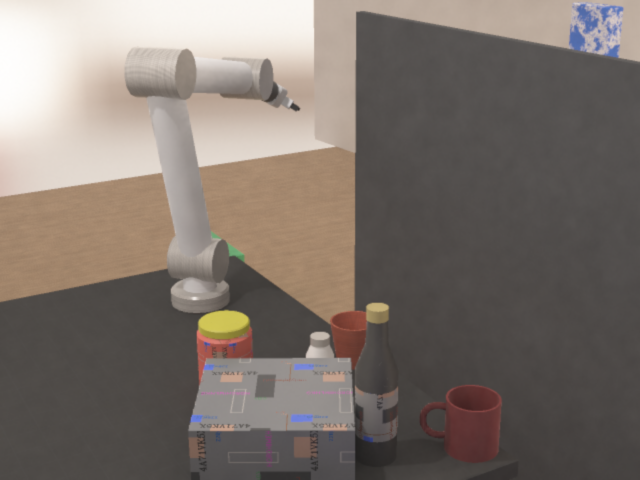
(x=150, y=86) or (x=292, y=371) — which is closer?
(x=292, y=371)

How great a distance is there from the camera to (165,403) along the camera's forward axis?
1.523m

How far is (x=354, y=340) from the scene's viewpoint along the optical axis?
5.243 feet

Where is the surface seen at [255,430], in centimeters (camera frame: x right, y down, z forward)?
(-8.5, 25.1, 127.1)

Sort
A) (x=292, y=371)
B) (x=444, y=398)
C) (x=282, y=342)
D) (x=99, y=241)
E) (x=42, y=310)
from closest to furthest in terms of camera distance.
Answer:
(x=292, y=371)
(x=282, y=342)
(x=42, y=310)
(x=444, y=398)
(x=99, y=241)

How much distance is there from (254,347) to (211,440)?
1.442 ft

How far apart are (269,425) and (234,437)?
0.160 ft

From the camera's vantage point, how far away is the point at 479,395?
4.606ft

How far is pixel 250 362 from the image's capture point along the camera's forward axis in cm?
145.4

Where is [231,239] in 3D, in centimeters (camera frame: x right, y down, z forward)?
(-45.2, -0.3, 492.2)

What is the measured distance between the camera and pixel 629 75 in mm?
1480

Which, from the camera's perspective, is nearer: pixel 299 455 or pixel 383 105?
pixel 299 455

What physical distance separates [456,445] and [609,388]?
1.346 ft

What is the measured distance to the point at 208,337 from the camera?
1499mm

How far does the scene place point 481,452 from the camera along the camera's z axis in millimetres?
1354

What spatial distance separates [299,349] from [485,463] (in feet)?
1.483

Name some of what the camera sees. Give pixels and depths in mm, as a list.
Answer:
- box (274,420): 1294 mm
- bottle (376,393): 1311 mm

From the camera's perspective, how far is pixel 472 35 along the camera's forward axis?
179.2cm
